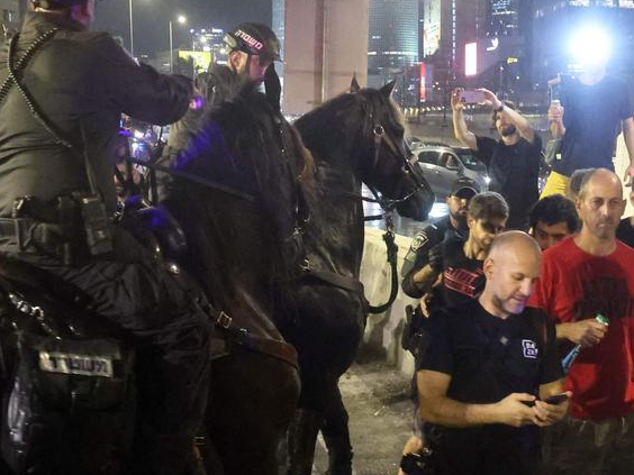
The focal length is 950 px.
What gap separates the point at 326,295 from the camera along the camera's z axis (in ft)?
18.9

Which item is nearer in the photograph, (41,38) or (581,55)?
(41,38)

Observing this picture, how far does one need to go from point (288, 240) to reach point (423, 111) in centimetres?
6372

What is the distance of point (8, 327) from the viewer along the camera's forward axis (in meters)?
3.69

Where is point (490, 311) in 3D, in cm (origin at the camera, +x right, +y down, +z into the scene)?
(76, 32, 409)

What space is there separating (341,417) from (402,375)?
3873 mm

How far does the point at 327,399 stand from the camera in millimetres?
5834

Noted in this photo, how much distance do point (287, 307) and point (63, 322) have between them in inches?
76.4

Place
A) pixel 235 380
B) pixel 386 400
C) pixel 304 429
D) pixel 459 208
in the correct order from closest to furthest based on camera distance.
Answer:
pixel 235 380, pixel 304 429, pixel 459 208, pixel 386 400

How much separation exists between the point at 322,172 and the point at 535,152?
336 cm

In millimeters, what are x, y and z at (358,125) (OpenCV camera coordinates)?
(278, -745, 6320)

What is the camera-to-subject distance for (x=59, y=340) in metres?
3.66

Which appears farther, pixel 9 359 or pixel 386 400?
pixel 386 400

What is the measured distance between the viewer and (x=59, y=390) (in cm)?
359

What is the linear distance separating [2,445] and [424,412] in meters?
1.67

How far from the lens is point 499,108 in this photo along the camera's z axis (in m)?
8.47

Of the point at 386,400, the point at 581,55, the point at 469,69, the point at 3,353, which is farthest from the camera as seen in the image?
the point at 469,69

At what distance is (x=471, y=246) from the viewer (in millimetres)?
6144

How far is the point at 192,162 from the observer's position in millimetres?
5013

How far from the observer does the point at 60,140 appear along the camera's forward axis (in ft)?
13.0

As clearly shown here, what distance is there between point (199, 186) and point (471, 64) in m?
68.6

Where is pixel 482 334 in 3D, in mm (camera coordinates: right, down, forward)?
(717, 417, 4057)

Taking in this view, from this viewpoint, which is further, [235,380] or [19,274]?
[235,380]
